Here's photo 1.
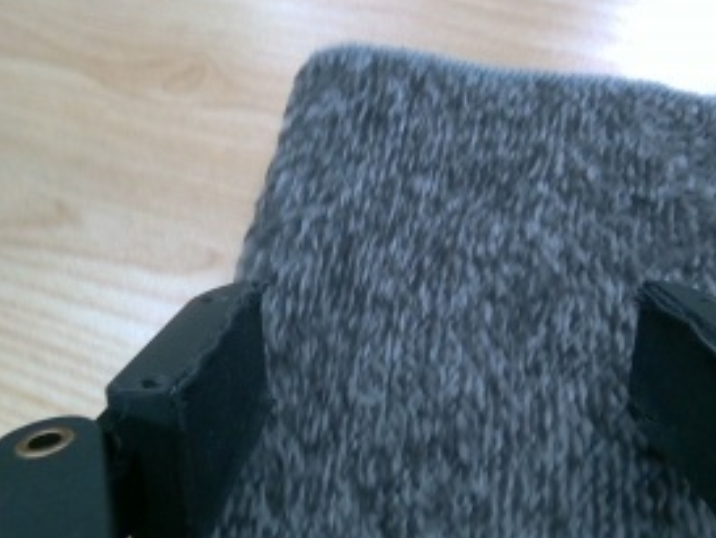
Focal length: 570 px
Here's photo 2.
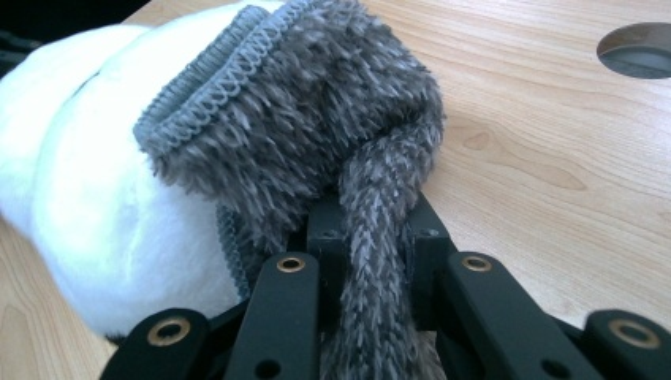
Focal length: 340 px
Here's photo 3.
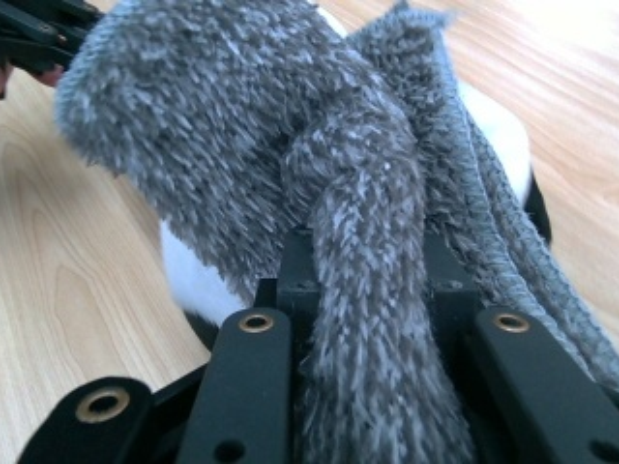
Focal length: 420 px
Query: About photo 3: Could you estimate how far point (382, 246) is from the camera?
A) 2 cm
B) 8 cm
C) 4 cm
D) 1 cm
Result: B)
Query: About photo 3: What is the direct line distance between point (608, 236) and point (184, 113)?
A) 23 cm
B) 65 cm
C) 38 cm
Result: A)
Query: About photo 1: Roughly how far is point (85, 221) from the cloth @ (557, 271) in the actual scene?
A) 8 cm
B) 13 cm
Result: B)
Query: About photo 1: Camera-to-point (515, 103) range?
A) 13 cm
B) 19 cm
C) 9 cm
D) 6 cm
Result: A)
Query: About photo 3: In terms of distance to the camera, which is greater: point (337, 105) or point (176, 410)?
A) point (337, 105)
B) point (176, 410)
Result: A)
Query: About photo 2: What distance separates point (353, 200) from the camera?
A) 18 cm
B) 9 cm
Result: B)
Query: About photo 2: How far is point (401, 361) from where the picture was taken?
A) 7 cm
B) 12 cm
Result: A)
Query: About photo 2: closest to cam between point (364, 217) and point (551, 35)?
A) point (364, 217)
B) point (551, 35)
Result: A)
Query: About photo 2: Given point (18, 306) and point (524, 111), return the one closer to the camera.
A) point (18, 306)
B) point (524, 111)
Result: B)
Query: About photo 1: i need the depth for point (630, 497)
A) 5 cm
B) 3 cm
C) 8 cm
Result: C)
